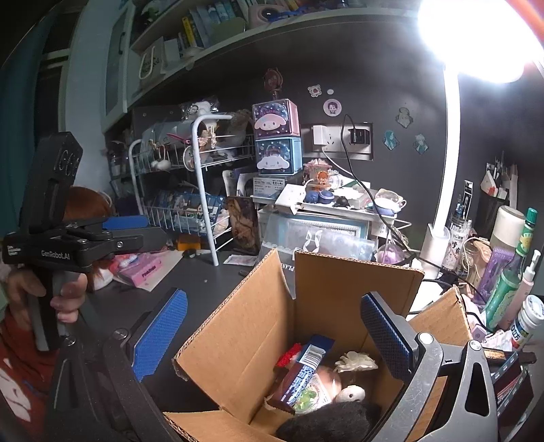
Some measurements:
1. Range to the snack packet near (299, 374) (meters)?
Around 0.189 meters.
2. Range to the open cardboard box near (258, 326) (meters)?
Around 0.183 meters.
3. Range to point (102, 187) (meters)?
Around 0.805 meters.
